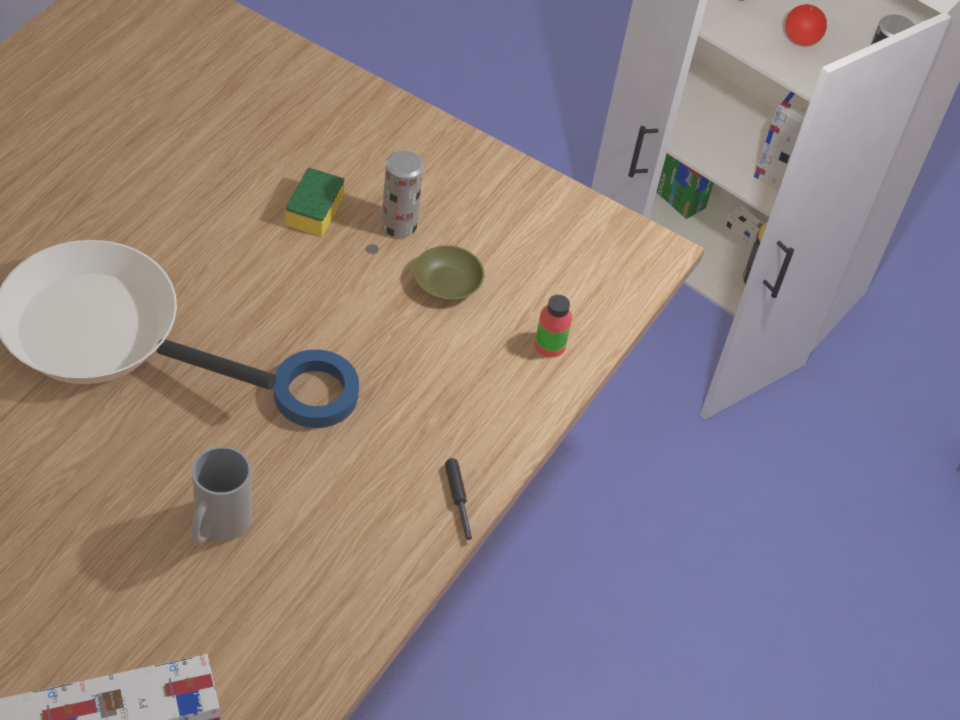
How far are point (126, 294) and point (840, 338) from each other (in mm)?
1645

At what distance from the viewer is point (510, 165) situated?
8.337 feet

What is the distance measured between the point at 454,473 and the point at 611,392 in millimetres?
1134

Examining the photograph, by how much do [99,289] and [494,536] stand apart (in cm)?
100.0

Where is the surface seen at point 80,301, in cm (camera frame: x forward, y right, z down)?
(229.2, -55.0, -8.1)

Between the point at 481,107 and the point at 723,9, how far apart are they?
795mm

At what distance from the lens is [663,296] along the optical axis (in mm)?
2411

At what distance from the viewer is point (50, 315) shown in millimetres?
2272

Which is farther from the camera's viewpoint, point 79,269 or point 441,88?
point 441,88

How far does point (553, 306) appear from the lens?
7.403ft

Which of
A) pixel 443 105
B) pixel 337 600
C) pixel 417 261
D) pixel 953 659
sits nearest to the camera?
pixel 337 600

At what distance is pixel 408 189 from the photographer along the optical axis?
92.27 inches

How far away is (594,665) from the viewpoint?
9.476 ft

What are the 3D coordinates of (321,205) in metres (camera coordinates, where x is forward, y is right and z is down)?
(2.399, -0.228, -0.223)

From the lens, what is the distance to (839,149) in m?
2.736

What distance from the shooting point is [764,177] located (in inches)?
126.28

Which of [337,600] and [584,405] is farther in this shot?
[584,405]
